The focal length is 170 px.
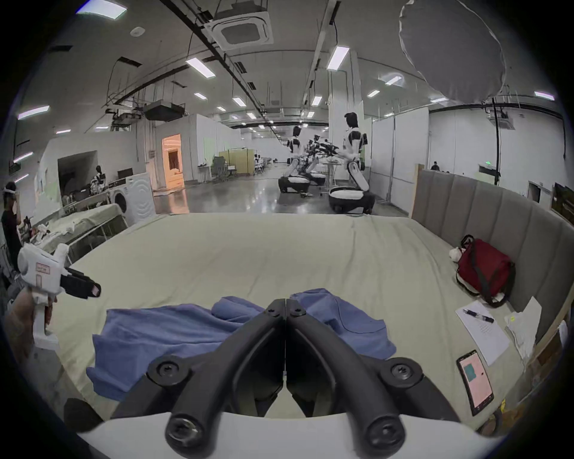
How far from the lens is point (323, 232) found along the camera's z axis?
79.0 centimetres

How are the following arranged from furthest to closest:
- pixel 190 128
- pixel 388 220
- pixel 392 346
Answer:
pixel 190 128, pixel 388 220, pixel 392 346

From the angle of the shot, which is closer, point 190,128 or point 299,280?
point 299,280

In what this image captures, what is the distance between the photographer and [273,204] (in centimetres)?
313.2

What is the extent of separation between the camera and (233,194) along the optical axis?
4.18 meters

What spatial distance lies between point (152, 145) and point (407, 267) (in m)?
8.86

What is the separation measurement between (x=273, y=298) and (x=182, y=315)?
0.23 metres

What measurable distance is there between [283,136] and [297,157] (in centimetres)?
456.3

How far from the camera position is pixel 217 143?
22.688ft

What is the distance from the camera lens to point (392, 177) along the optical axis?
9.122 ft

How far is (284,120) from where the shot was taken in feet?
23.17

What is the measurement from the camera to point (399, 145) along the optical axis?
2.39 metres

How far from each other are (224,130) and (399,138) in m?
7.34

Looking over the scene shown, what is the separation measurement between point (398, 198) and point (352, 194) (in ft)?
3.67

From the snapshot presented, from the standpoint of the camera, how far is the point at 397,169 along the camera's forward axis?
2.56 m

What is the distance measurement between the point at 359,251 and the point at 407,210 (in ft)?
8.26

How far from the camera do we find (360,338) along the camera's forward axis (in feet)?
0.87

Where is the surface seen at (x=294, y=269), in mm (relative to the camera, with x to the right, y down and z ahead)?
(23, 125, 521)

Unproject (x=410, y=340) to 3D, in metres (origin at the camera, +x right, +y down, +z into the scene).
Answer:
(0.266, 0.240, 0.250)

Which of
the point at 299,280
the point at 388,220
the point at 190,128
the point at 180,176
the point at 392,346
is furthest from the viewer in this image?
the point at 180,176

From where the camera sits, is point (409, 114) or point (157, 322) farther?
point (409, 114)

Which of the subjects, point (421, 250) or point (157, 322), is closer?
point (157, 322)

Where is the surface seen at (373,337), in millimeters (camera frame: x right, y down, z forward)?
(170, 212, 262)
